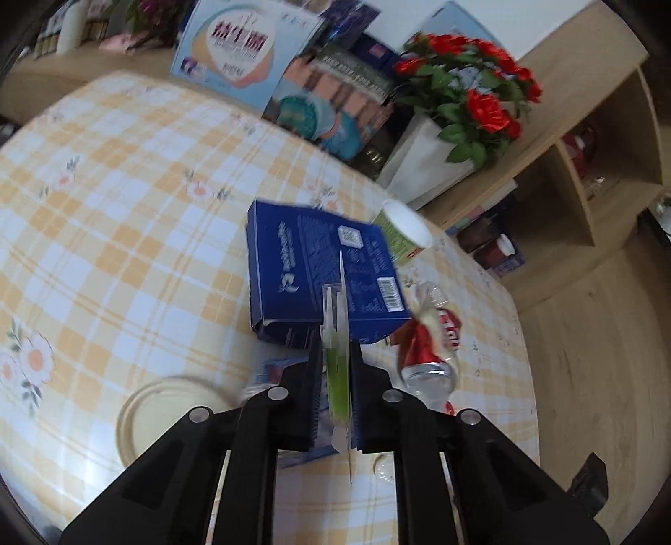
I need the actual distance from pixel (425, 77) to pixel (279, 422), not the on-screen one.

~0.522 metres

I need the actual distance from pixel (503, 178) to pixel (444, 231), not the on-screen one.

~0.201 metres

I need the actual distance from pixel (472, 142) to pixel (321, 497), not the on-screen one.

~0.495 metres

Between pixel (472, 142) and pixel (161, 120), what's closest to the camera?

Pixel (161, 120)

